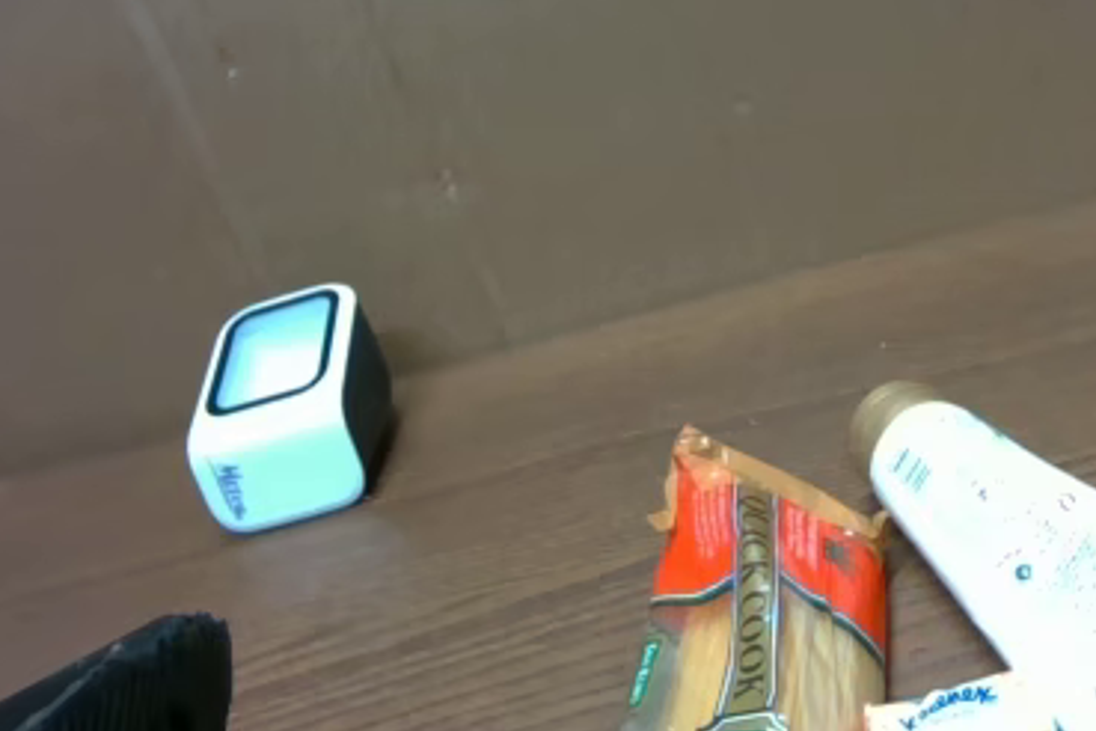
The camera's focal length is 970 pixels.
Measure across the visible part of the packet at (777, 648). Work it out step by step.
Physical size ≈ 7.6 cm
Edges: (646, 641), (881, 654)
Size in the image = √((881 - 646)² + (654 - 641)²) = 235 px
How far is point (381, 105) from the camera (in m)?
0.604
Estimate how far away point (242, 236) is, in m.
0.642
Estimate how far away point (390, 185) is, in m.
0.626
